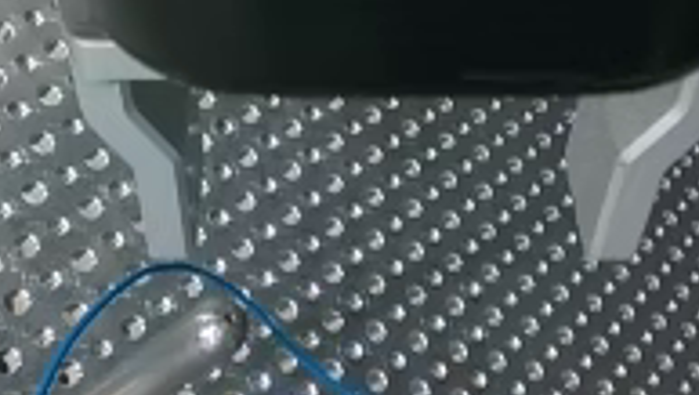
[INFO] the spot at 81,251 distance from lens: 37.5 cm
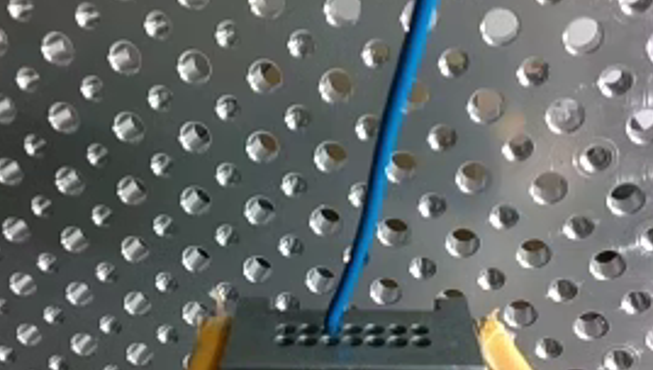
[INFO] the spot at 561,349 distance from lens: 21.4 cm
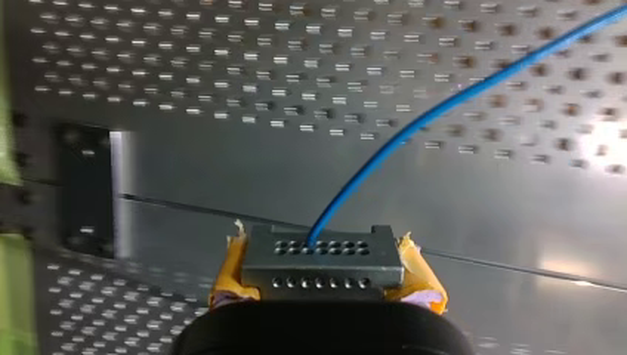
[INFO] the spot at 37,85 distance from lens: 32.5 cm
